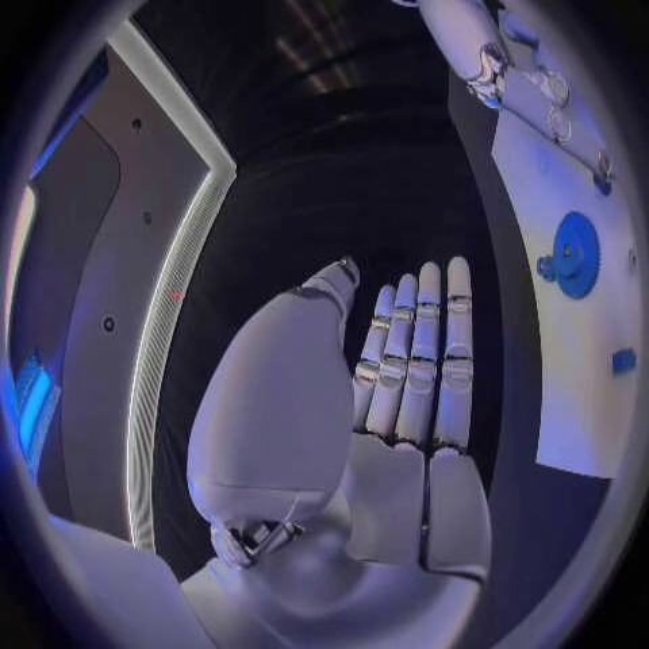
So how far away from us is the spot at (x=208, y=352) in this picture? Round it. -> About 0.77 m from the camera.
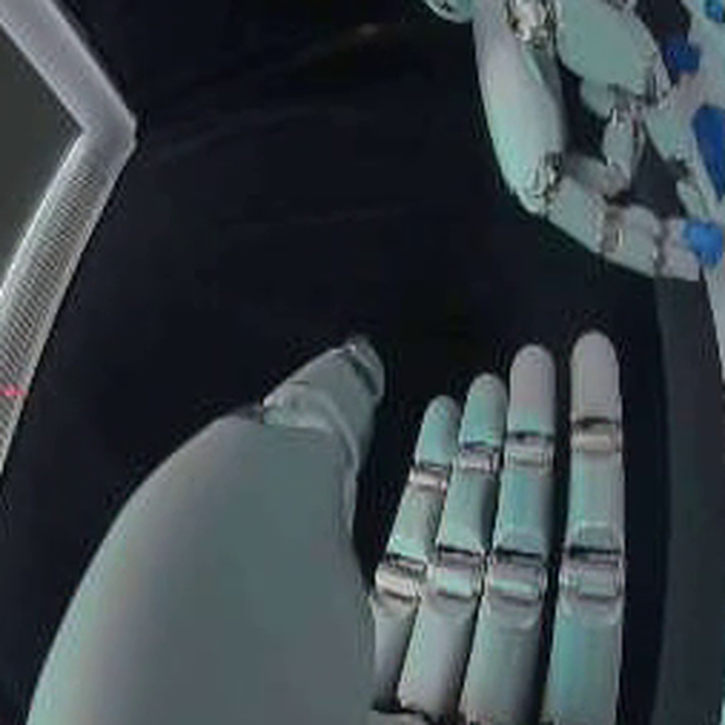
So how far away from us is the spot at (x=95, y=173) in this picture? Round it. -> About 1.30 m from the camera.
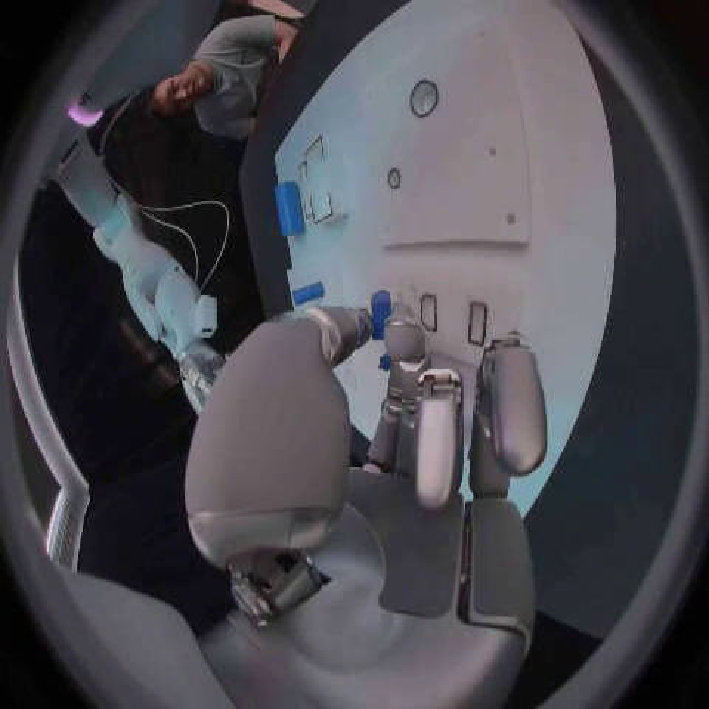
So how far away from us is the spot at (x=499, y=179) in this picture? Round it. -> About 0.08 m from the camera.
